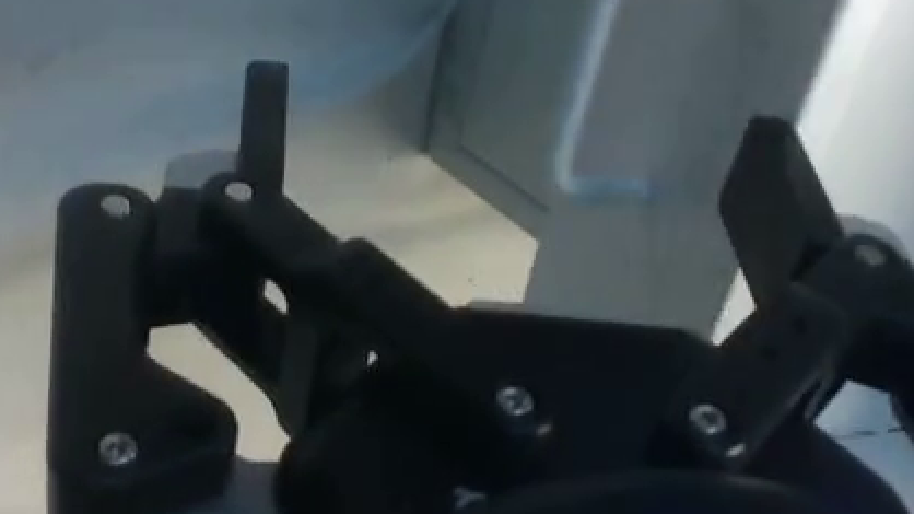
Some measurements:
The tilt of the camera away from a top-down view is 53 deg.
